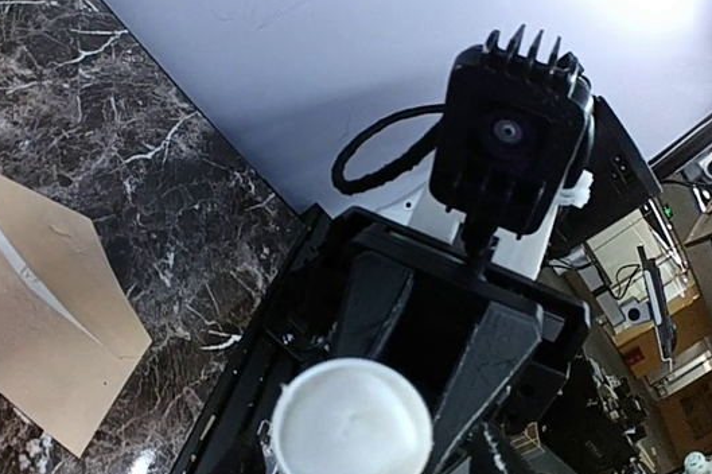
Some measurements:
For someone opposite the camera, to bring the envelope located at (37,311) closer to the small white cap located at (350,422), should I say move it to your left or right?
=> Left
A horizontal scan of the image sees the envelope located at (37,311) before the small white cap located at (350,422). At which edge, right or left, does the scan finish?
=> Right
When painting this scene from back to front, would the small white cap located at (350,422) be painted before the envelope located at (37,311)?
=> No
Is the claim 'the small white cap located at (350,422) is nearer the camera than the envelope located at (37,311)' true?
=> Yes
